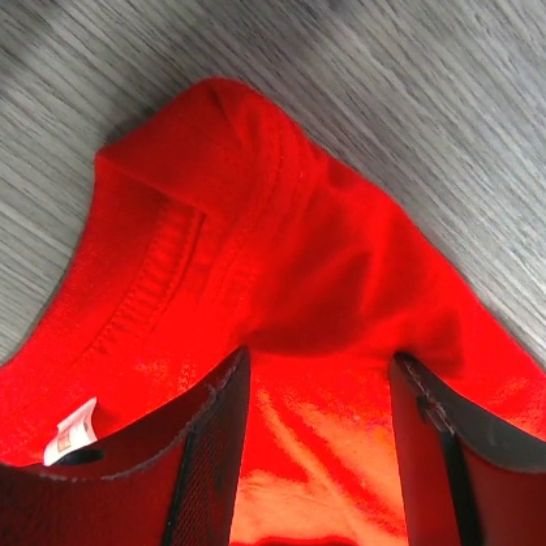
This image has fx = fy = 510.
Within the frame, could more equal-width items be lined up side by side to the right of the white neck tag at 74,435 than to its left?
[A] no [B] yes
[B]
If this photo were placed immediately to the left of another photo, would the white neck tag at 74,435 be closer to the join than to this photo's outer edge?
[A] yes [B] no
[B]
